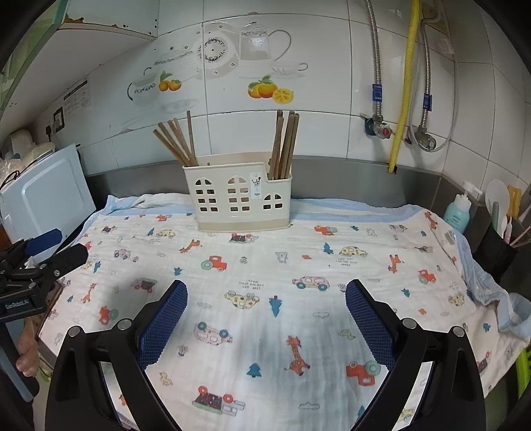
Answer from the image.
- How far does the camera sit from the patterned cloth? No need to be exact.
- 22 cm.
- check: width of the cream plastic utensil holder < 30 cm?
- Yes.
